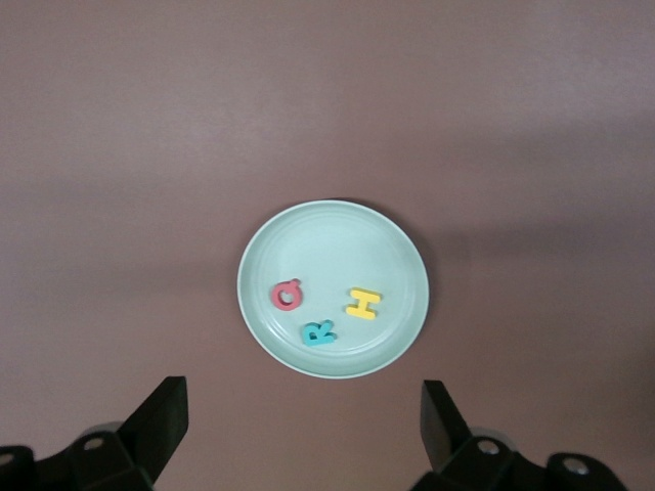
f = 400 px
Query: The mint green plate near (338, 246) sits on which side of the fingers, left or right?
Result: Right.
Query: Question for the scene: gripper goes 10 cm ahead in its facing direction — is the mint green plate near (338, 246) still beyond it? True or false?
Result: True.
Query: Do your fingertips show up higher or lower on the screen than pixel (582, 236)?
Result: Lower.
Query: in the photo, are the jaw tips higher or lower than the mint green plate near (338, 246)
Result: Lower.
